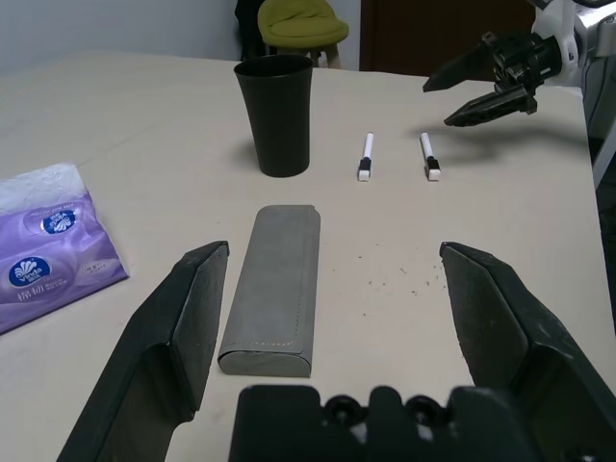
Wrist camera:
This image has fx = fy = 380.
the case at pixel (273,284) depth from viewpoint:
11 inches
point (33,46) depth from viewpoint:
52 inches
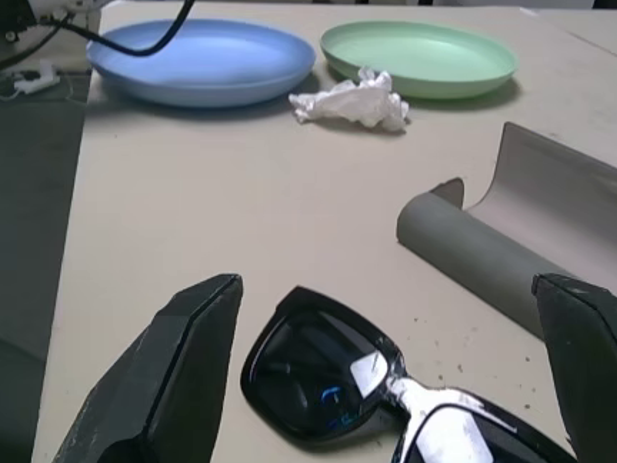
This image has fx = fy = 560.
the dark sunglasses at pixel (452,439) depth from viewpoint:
7 inches
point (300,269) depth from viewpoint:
11 inches
